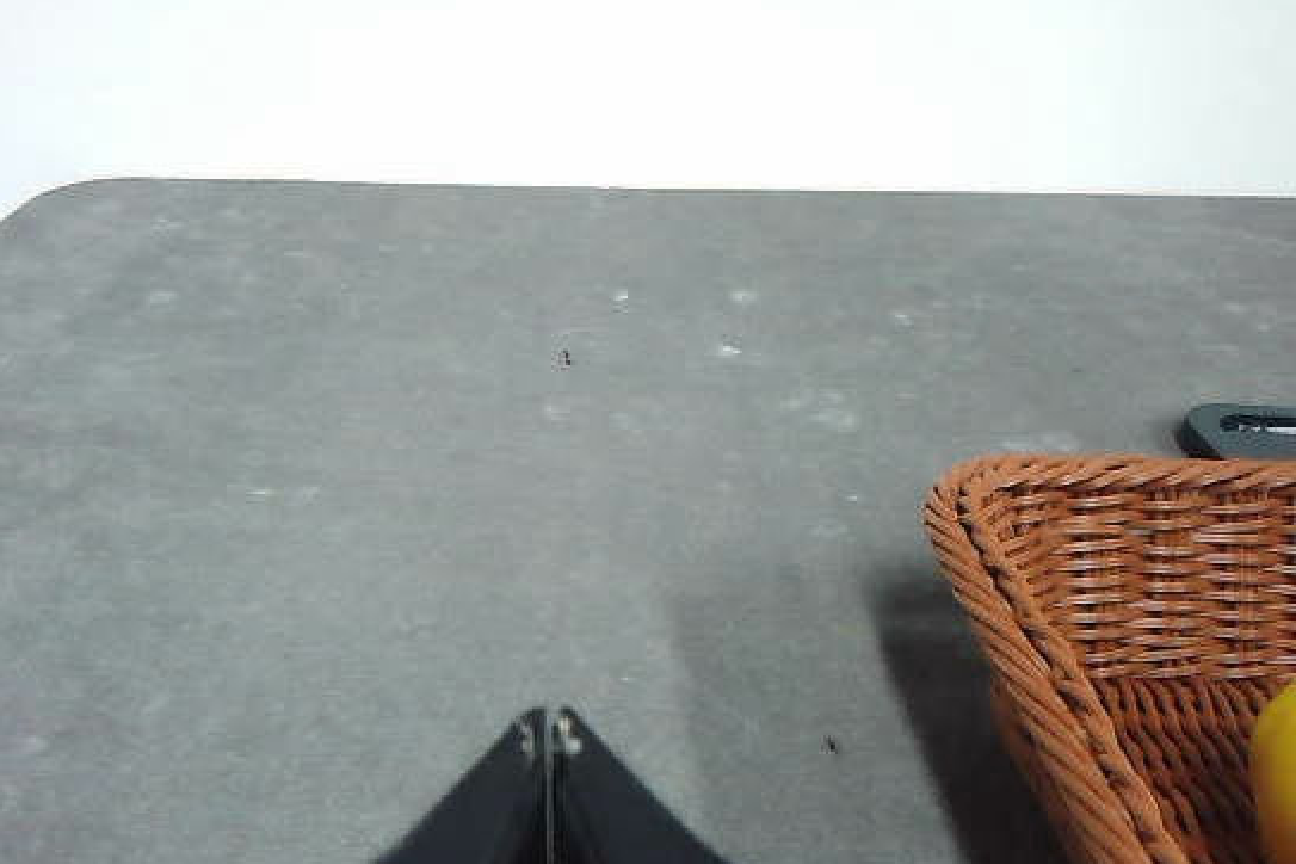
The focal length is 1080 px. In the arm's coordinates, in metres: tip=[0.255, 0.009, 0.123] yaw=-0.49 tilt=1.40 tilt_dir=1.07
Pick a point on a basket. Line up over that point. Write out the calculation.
Basket: at (1108, 595)
Going straight down, the gripper lands: below the picture
Offset right in the picture ≈ 0.159 m
Offset up in the picture ≈ 0.152 m
Picture right, in the arm's axes = (cos(yaw), sin(yaw)) = (cos(-0.49), sin(-0.49)) = (0.882, -0.471)
Picture up, in the arm's axes = (-sin(yaw), cos(yaw)) = (0.471, 0.882)
Move = offset right * picture right + offset up * picture up = 0.159 * (0.882, -0.471) + 0.152 * (0.471, 0.882) = (0.212, 0.059) m
New position = tip + move = (0.255, 0.009) + (0.212, 0.059) = (0.467, 0.068) m
Distance to move = sqrt(0.212^2 + 0.059^2) = 0.220 m
Lined up before the move (within 0.02 m)? 0.220 >= 0.02, so no
